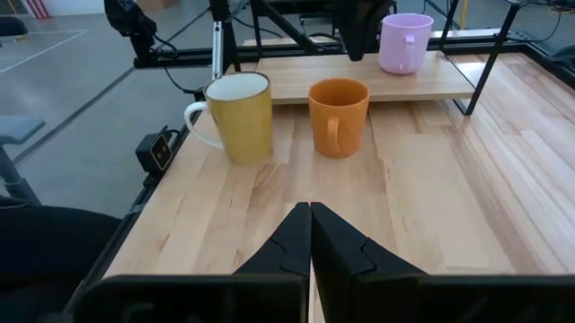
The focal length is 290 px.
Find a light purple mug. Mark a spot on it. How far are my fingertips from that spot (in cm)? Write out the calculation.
Where the fingertips would meet: pixel (313, 214), depth ~ 10.9 cm
Light purple mug: pixel (404, 41), depth ~ 50.3 cm
Ahead = object depth - fingertip depth = 50.3 - 10.9 = 39.4 cm
Right of the fingertips ~ 19.8 cm
Down from the fingertips ~ -23.1 cm
Total distance = sqrt(ahead**2 + right**2 + down**2) = sqrt(39.4**2 + 19.8**2 + (-23.1)**2) = 49.8 cm
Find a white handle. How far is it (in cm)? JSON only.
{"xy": [189, 112], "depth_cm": 41.7}
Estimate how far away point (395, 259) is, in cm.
6.5
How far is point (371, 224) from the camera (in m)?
0.359
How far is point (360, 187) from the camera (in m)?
0.407
